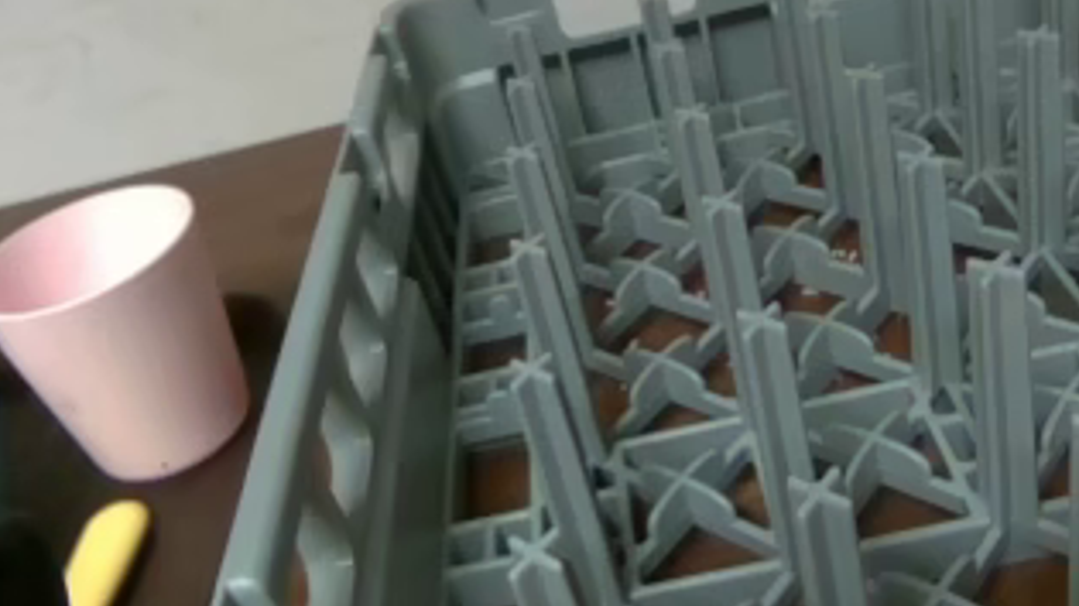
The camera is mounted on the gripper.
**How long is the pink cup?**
10.2 cm

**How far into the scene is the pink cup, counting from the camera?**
34.7 cm

